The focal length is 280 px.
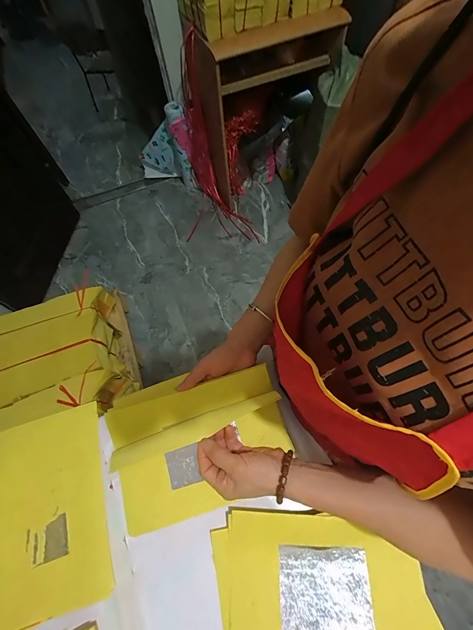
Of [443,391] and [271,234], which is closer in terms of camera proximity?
[443,391]

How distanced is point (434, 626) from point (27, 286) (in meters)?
2.16

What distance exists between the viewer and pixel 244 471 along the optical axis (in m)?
0.31

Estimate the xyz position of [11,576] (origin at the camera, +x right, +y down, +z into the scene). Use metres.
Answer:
(-0.288, 0.335, 0.357)

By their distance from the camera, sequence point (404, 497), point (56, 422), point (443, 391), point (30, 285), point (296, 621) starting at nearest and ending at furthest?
point (443, 391) → point (404, 497) → point (296, 621) → point (56, 422) → point (30, 285)

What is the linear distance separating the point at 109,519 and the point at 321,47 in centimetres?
189.3

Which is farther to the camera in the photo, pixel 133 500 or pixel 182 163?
pixel 182 163

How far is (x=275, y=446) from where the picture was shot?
0.38 metres

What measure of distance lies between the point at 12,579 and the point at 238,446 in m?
0.33

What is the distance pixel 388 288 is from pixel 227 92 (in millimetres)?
1483

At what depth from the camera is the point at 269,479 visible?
309 millimetres

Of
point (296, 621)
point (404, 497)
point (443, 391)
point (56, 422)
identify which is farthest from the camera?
point (56, 422)

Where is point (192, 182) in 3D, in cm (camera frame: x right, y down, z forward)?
(-31.5, -94.1, 198.7)

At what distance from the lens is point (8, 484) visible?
1.316ft

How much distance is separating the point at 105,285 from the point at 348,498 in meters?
1.64

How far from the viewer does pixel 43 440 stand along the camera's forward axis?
428 millimetres

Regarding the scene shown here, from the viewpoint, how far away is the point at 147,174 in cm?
206.0

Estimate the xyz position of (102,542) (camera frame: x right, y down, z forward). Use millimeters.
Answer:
(-183, 310, 380)

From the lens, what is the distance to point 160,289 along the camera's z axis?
163.4cm

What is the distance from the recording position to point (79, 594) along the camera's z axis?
0.35 metres

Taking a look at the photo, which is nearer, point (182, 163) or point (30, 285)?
point (30, 285)

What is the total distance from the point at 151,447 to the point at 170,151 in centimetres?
202.4

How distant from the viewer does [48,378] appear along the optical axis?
0.95m
